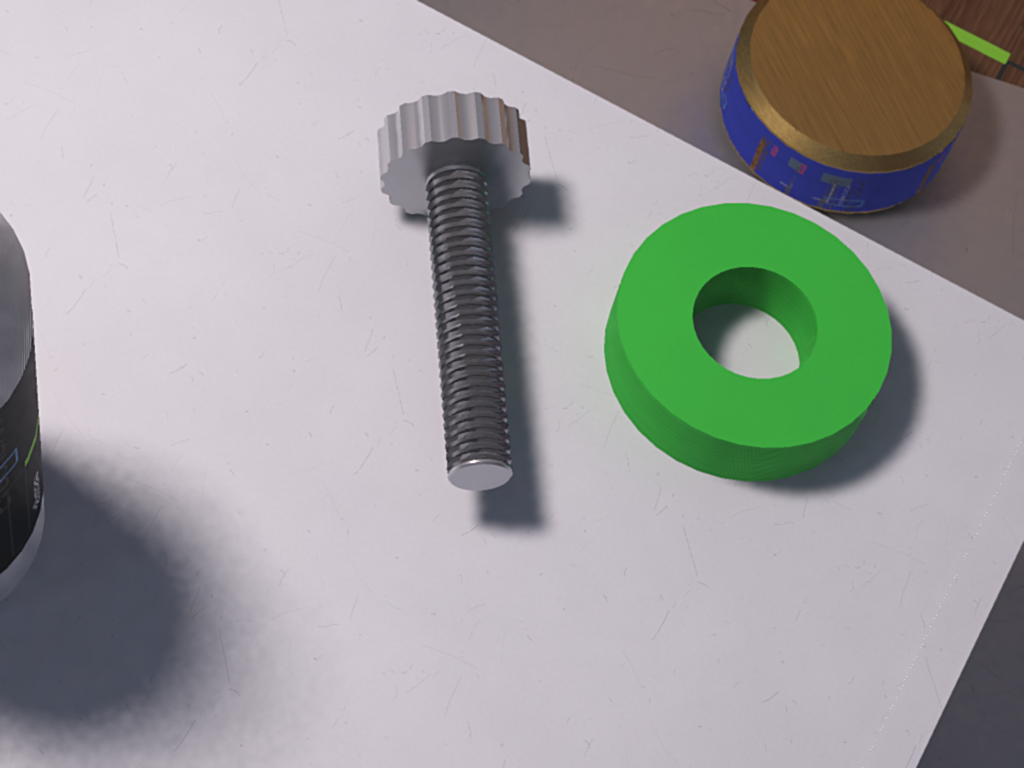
**I'm checking: the surface at (777, 297) further than 0.47 m from the camera?**
yes

**Distance of the bolt seen at (457, 192) from the lens? (Unit: metres)**
0.606 m or so.

**Give me the range from the camera to the can seen at (845, 99). (Unit: metres)**
Maybe 0.842 m.

**Camera-to-surface at (941, 34) range? (Unit: metres)**
I'd say 0.862 m.

**In the actual world, the bolt seen at (457, 192) is how far from the can seen at (845, 99)? (Unit: metres)**
Roughly 0.274 m.

**Is the surface at (146, 159) further back in the scene than the surface at (9, 304)?**
yes

**Depth reading at the surface at (475, 375)? (Unit: metres)**
0.582 m or so.

**Estimate the real-world distance between the surface at (146, 159) and the surface at (941, 34). (Unit: metres)**
Best guess: 0.346 m.

